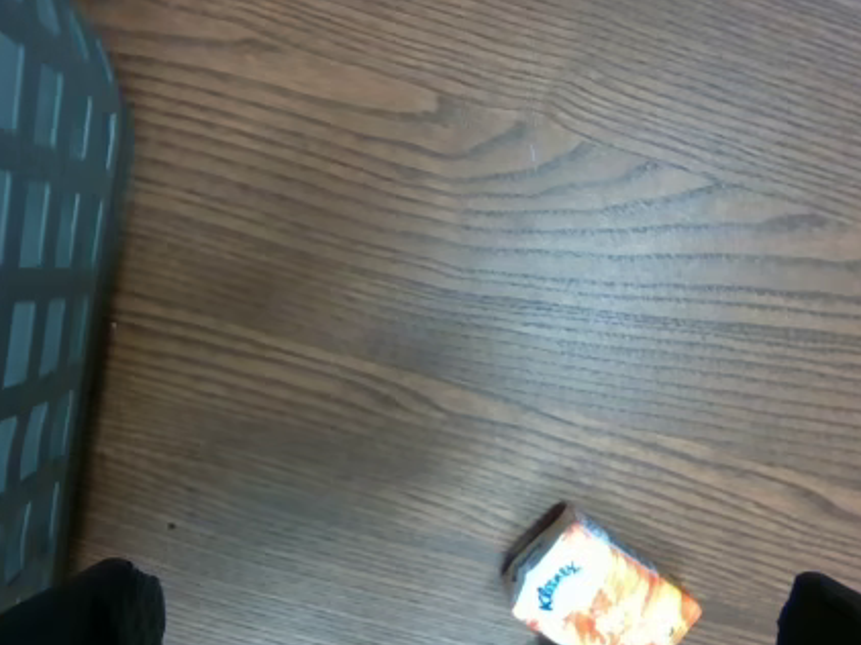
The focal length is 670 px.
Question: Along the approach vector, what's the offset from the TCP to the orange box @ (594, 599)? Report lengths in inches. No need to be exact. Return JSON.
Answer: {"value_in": 6}

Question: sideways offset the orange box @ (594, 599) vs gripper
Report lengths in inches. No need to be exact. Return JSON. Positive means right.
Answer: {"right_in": 2}

